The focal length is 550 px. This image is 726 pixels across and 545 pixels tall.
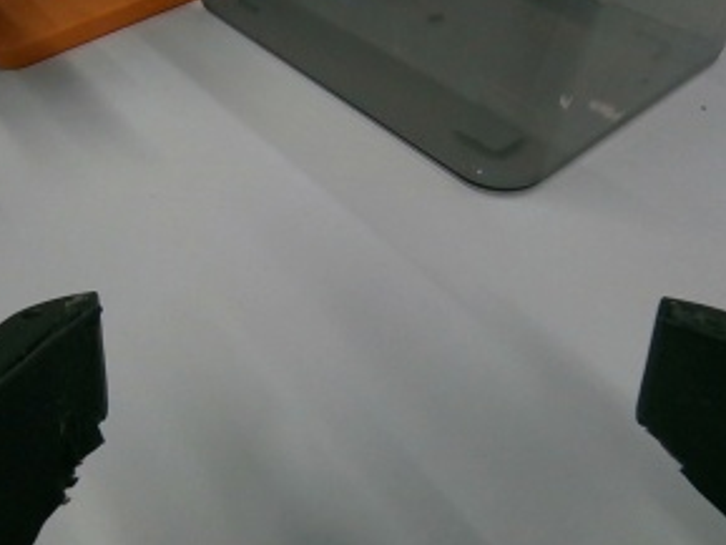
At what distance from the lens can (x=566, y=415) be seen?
0.15 metres

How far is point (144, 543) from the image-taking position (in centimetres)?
12.9

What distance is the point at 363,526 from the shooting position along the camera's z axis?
0.13m

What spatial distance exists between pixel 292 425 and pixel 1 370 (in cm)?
9.7

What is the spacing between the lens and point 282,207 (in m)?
0.20

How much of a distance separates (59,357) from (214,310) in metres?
0.10

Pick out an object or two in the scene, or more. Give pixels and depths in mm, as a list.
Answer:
- block (86, 6): 282 mm
- box (488, 43): 271 mm

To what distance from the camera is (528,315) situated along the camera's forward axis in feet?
0.57

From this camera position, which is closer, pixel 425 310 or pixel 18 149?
pixel 425 310

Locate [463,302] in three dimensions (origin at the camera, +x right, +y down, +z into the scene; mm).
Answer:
(31, 9, 177)

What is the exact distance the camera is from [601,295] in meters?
0.18

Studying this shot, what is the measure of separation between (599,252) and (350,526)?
0.12 meters

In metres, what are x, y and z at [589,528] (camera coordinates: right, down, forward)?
(0.054, 0.062, 0.136)

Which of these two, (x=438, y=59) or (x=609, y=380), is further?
(x=438, y=59)

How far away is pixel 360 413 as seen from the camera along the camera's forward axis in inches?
6.01

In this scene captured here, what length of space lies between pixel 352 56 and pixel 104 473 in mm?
212

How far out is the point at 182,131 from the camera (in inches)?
9.05

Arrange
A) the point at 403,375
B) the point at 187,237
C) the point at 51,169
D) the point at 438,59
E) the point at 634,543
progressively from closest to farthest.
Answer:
the point at 634,543 < the point at 403,375 < the point at 187,237 < the point at 51,169 < the point at 438,59
